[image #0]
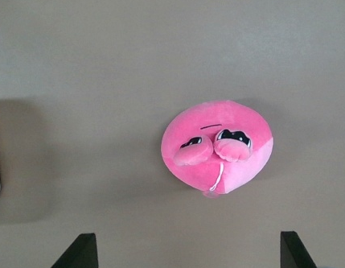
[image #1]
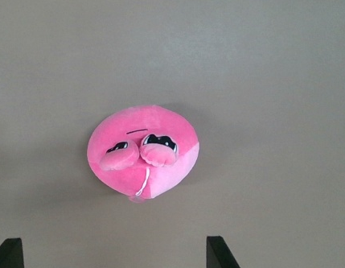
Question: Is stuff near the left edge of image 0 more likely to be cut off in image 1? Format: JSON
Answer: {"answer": "yes"}

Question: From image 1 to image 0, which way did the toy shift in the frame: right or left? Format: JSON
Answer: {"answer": "right"}

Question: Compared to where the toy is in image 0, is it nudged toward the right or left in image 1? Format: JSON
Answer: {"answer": "left"}

